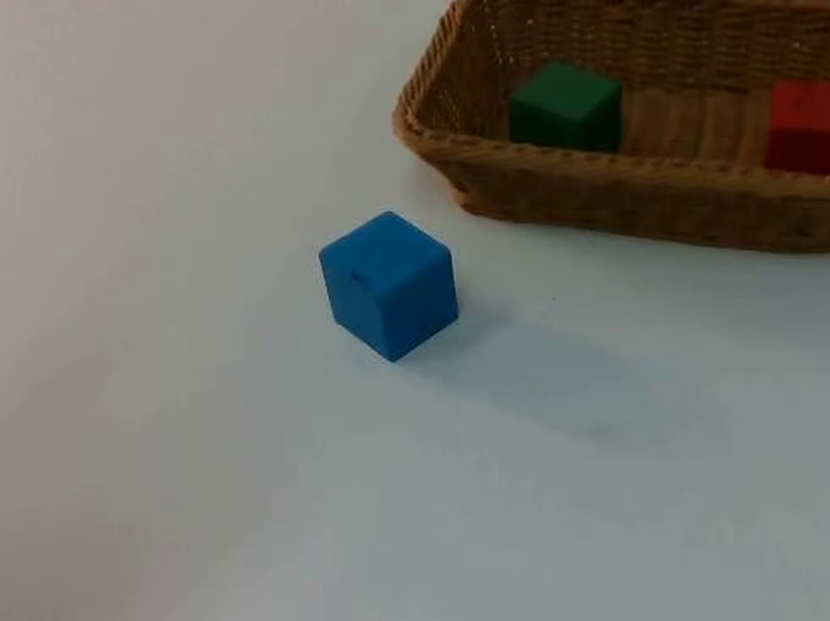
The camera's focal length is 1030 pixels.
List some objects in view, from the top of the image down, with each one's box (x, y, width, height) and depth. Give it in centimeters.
1. green cube: [508, 61, 114, 91], 59.4 cm
2. blue cube: [320, 212, 139, 148], 51.9 cm

